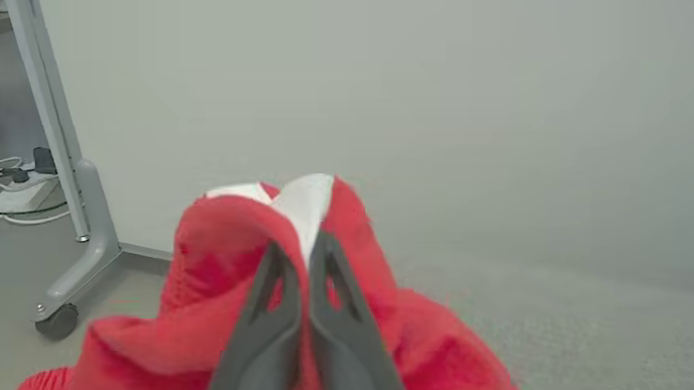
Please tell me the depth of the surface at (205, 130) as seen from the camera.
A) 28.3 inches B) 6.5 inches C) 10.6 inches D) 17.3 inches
A
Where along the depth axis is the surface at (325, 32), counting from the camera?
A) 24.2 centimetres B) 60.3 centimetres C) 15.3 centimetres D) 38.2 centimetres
B
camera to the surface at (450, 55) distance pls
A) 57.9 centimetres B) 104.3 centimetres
A
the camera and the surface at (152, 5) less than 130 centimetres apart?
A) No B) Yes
B
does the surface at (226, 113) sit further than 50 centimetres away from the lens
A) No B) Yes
B
